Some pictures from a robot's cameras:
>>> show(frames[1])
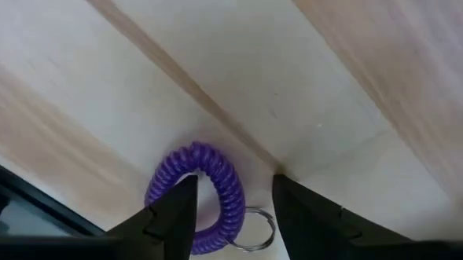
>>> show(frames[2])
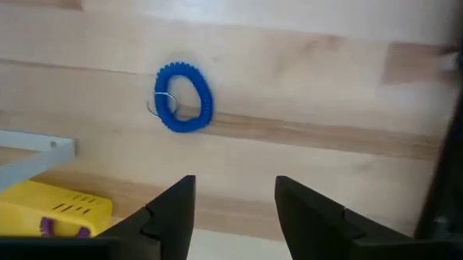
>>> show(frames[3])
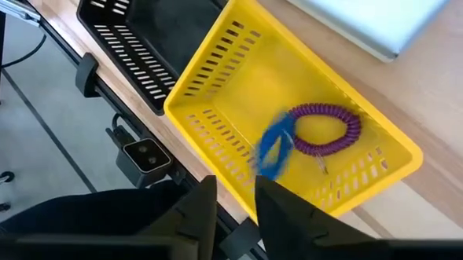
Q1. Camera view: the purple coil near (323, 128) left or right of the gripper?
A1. right

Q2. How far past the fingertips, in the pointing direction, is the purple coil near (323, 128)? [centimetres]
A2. 10.6

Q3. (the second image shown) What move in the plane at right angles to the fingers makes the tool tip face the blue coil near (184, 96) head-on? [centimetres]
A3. 3.3 to the left, 1.6 up

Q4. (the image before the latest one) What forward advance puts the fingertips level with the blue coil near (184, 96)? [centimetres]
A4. 11.4

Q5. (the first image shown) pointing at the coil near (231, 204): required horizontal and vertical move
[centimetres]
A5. 0.3 to the left, 0.1 down

